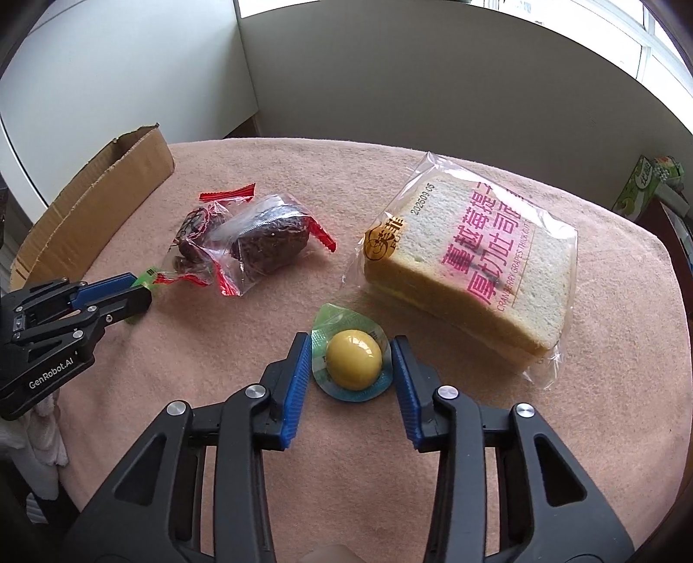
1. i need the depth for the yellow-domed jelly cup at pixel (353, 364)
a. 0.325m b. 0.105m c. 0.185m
b
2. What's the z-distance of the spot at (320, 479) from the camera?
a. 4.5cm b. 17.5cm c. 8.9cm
c
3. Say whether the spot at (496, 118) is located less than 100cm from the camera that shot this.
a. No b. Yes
b
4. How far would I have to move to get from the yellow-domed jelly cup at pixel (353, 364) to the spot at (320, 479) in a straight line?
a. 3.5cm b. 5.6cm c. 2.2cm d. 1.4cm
b
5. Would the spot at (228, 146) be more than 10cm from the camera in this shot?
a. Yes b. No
a
